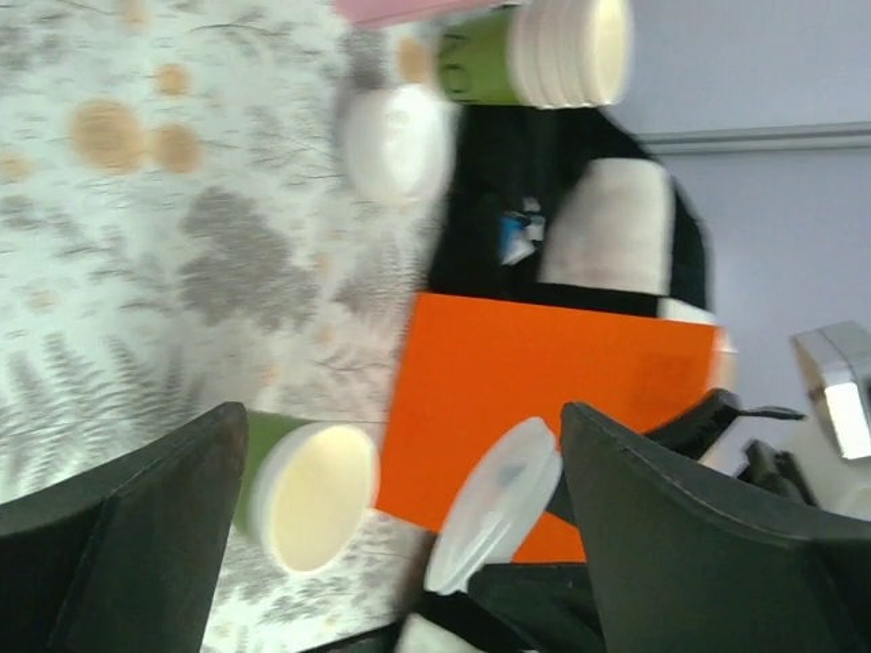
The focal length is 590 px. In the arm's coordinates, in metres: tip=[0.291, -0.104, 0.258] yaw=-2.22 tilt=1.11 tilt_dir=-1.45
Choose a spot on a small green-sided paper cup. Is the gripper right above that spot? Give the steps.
Small green-sided paper cup: pixel (474, 57)
Spot straight below the gripper: (4, 313)
Offset right in the image ≈ 0.346 m
Offset up in the image ≈ 0.178 m
Image right, in the arm's axes = (cos(yaw), sin(yaw)) = (cos(-2.22), sin(-2.22)) = (-0.605, -0.797)
Image up, in the arm's axes = (-sin(yaw), cos(yaw)) = (0.797, -0.605)
Move = offset right × image right + offset up × image up = 0.346 × (-0.605, -0.797) + 0.178 × (0.797, -0.605) = (-0.067, -0.383) m
Goal = tip + move = (0.291, -0.104) + (-0.067, -0.383) = (0.224, -0.487) m
Distance to move = √((-0.067)² + (-0.383)²) = 0.389 m
Lined up (within 0.02 m)? 0.389 ≥ 0.02, so no
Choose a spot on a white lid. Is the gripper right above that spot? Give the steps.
White lid: pixel (398, 143)
Spot straight below the gripper: (4, 313)
Offset right in the image ≈ 0.267 m
Offset up in the image ≈ 0.102 m
Image right, in the arm's axes = (cos(yaw), sin(yaw)) = (cos(-2.22), sin(-2.22)) = (-0.605, -0.797)
Image up, in the arm's axes = (-sin(yaw), cos(yaw)) = (0.797, -0.605)
Move = offset right × image right + offset up × image up = 0.267 × (-0.605, -0.797) + 0.102 × (0.797, -0.605) = (-0.080, -0.275) m
Goal = tip + move = (0.291, -0.104) + (-0.080, -0.275) = (0.211, -0.379) m
Distance to move = √((-0.080)² + (-0.275)²) = 0.286 m
Lined up (within 0.02 m)? 0.286 ≥ 0.02, so no
